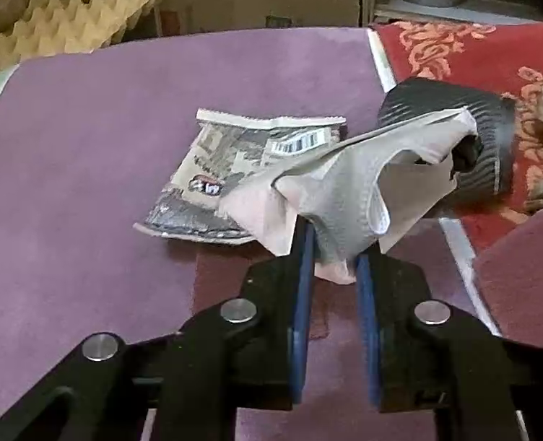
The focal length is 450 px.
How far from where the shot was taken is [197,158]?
0.810 ft

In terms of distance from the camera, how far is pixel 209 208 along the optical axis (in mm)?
219

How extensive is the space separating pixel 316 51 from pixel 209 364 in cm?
32.1

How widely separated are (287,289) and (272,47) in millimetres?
305

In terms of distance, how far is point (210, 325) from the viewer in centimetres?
8.0

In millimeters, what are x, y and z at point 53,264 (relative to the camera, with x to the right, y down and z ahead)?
(-120, 30, 226)

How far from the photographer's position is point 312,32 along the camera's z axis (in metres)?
0.361

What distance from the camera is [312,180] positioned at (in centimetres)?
12.1

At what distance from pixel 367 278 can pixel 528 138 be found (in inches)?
9.45

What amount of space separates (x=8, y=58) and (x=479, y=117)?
58.6 cm

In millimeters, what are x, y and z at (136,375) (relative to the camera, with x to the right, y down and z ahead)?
(-25, 29, 76)

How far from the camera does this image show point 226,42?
14.23 inches

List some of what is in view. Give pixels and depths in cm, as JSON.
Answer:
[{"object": "limp tissue", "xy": [354, 178], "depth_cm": 11.4}]

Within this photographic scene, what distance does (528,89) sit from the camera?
30.3cm

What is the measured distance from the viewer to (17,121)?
12.52 inches

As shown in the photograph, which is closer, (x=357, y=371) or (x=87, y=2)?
(x=357, y=371)

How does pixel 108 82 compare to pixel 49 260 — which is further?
pixel 108 82

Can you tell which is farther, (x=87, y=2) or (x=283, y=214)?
(x=87, y=2)
